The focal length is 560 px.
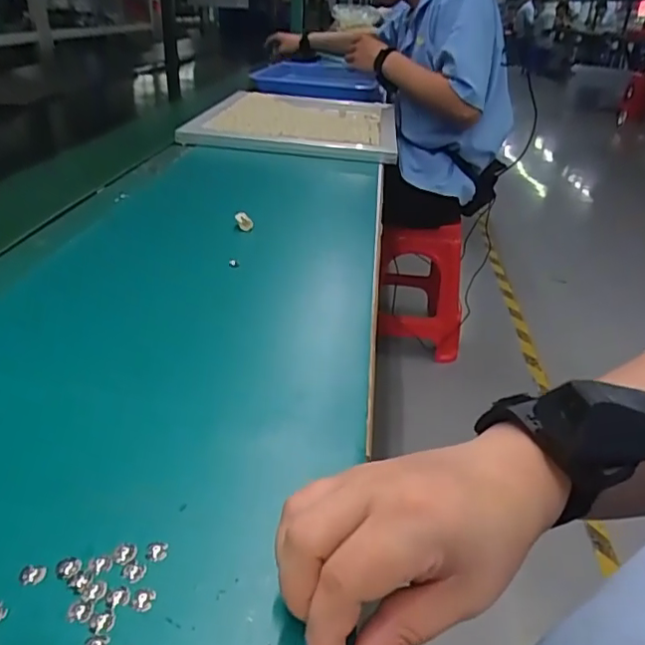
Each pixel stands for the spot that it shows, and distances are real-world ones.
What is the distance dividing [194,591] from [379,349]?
4.625 feet

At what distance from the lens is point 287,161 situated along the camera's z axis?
950 mm

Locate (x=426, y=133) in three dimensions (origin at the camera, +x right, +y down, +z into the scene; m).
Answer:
(0.265, -0.481, 1.440)

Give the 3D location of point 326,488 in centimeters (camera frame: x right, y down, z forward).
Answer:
(0.2, 7.2, 24.6)

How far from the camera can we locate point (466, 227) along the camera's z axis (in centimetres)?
165.2

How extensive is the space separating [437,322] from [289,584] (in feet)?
5.060

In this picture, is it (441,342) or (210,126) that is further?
(441,342)

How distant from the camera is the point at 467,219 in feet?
5.331

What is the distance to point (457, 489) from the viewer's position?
233 millimetres

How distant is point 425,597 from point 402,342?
4.838 feet

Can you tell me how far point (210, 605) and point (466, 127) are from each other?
1.387m

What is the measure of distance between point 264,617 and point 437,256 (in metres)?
1.521

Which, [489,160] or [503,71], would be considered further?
[489,160]

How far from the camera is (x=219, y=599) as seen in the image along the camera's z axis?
0.249 m

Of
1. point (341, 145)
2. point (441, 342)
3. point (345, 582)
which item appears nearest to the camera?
point (345, 582)

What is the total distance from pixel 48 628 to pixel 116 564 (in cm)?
3.6

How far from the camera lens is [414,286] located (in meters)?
2.037

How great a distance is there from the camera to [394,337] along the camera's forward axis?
1.675m

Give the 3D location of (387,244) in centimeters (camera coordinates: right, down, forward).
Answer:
(18.8, -22.5, 162.7)

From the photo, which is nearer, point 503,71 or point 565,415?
point 565,415

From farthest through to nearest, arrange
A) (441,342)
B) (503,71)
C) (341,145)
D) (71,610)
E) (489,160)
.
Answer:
(441,342) > (489,160) > (503,71) > (341,145) > (71,610)

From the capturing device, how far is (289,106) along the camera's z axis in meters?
1.279

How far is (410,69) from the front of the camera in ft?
4.494
